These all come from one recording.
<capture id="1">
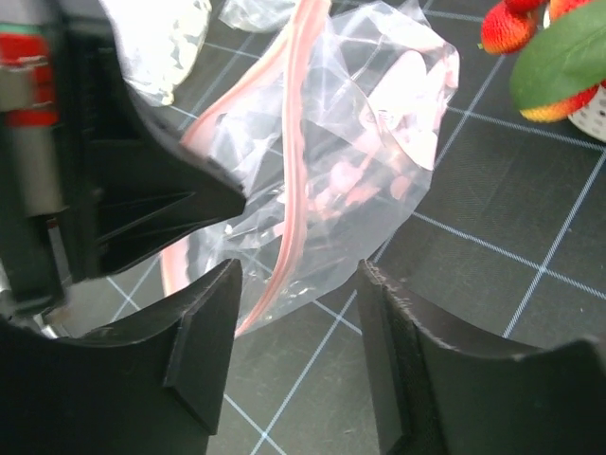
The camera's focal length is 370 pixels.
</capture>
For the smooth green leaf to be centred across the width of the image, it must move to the left.
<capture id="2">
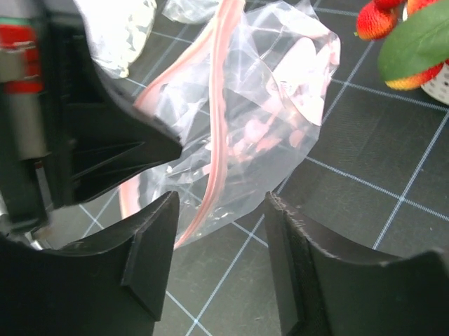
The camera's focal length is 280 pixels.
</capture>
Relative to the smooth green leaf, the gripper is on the left.
